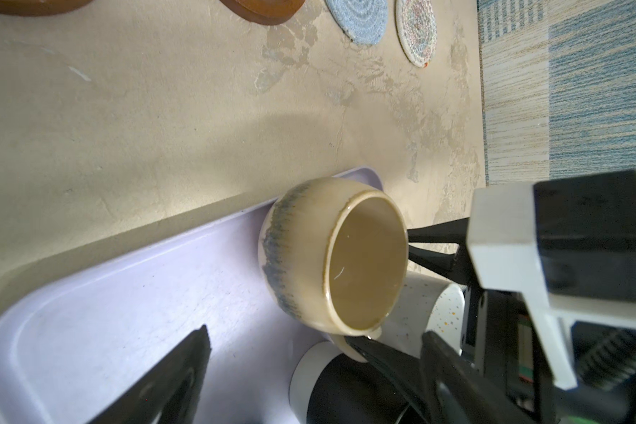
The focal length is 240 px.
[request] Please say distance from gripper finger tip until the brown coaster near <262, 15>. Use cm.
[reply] 22 cm
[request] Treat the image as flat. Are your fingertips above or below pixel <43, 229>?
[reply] below
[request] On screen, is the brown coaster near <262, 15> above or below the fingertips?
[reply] above
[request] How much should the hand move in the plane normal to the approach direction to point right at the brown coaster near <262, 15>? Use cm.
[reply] 4 cm left, 13 cm up
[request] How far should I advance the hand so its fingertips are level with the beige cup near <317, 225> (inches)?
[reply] 2 in
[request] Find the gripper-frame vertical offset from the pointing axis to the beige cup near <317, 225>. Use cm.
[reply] 2 cm up
